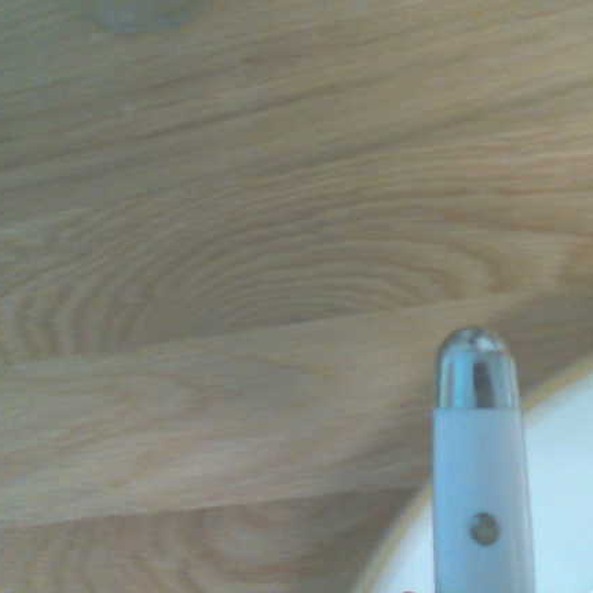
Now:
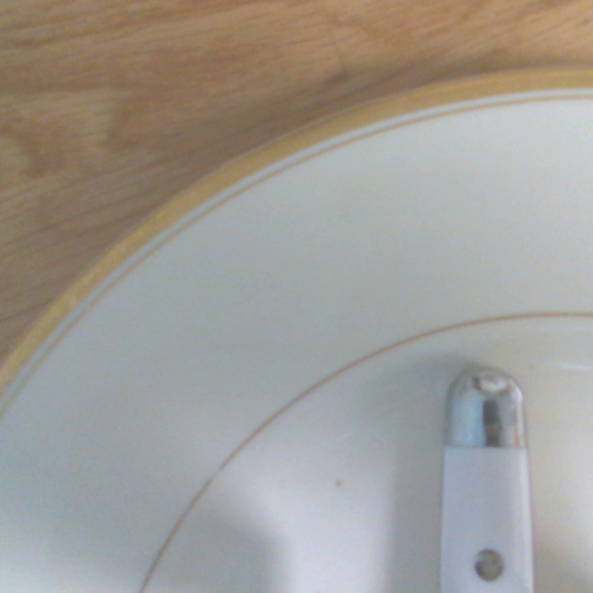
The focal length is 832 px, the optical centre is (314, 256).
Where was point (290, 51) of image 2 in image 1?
out of view
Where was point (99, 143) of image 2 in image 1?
[554, 277]
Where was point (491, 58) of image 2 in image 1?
out of view
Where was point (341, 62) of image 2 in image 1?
out of view
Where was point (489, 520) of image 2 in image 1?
out of view
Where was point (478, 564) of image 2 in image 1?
out of view
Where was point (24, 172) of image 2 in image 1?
[487, 289]
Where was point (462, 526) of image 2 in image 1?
out of view
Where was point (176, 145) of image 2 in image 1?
out of view
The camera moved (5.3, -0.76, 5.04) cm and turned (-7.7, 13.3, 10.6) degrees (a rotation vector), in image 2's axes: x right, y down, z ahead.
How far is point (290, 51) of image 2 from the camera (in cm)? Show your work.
In image 1: out of view, so can't triangulate
Depth ≈ 17.2 cm
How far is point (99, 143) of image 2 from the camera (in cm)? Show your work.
In image 1: (554, 277)
Lens distortion: small
With the camera's turn undone = (554, 277) rotated by (7.7, -13.3, -10.6) degrees = (346, 141)
Disparity in x = 346 - 99 = 247 px
Pixels from centre = 346 - 314 = 32 px
Depth = (focal length × move right - pixels from centre × move ahead) / disparity = (832 × 5.3 - 32 × 5.04) / 247 = (4409.6 - 161.28) / 247 = 4248.32 / 247 = 17.2 cm
